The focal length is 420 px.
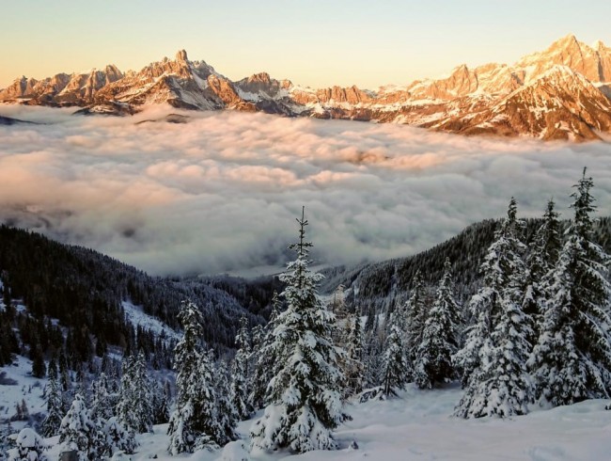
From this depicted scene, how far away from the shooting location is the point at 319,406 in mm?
19312

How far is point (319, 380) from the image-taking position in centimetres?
1914

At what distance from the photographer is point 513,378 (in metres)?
23.9

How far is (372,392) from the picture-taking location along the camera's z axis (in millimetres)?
44125

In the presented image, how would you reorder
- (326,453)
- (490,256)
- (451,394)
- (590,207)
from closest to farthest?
(326,453) → (590,207) → (490,256) → (451,394)

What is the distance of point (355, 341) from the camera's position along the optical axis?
49.0 m

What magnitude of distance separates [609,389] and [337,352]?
17.1 metres

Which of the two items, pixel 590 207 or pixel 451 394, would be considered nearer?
pixel 590 207

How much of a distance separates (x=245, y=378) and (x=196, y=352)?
25.5m

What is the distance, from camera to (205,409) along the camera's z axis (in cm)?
2877

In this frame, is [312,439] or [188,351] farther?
[188,351]

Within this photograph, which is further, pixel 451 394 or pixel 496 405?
pixel 451 394

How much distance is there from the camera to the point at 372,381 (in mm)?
68562

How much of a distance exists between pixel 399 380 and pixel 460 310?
30.3 ft

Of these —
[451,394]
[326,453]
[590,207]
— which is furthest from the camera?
[451,394]

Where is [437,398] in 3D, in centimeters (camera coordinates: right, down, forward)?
(1188, 1509, 3756)

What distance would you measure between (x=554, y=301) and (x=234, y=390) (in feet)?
121

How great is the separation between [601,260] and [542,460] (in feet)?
52.5

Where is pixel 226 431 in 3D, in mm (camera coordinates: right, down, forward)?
(-6069, 15333, 31906)

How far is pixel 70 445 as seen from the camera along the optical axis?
15.5 m

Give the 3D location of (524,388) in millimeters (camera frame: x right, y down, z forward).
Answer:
(12861, 9225, 24469)

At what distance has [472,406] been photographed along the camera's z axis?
82.8 feet

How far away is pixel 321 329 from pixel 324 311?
3.33ft
